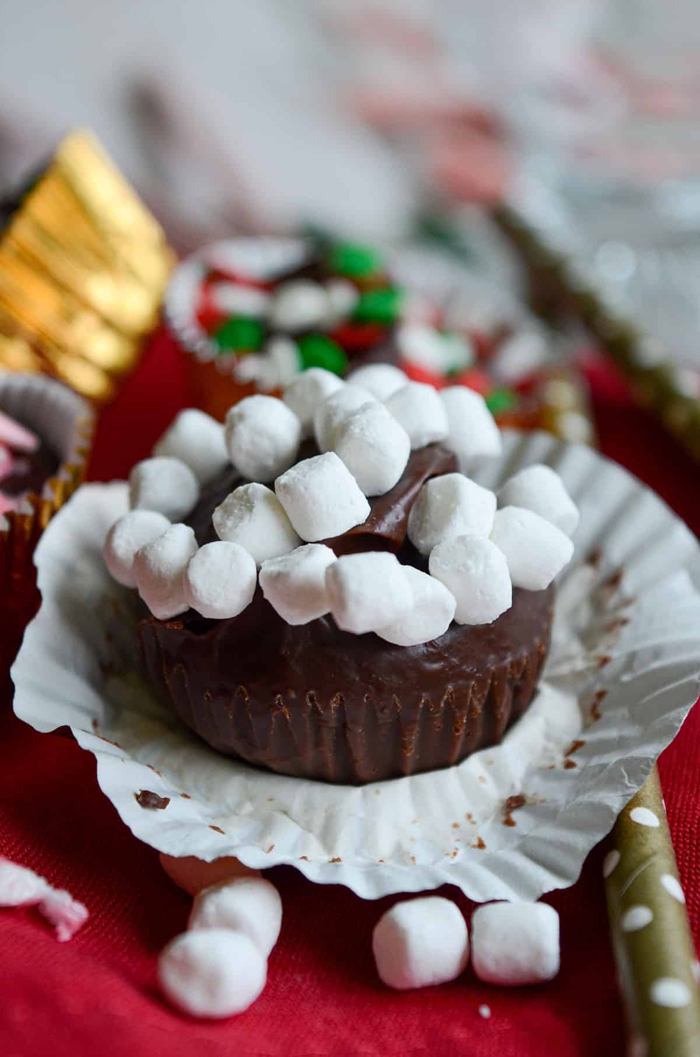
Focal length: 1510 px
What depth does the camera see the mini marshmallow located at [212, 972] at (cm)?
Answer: about 12.6 centimeters
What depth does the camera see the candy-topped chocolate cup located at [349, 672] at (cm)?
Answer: about 14.0 centimeters
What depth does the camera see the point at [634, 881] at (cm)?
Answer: about 13.2 centimeters
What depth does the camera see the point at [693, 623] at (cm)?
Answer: about 15.5 centimeters
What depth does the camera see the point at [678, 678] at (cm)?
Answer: about 14.9 centimeters
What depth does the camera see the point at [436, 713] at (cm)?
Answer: about 14.3 centimeters
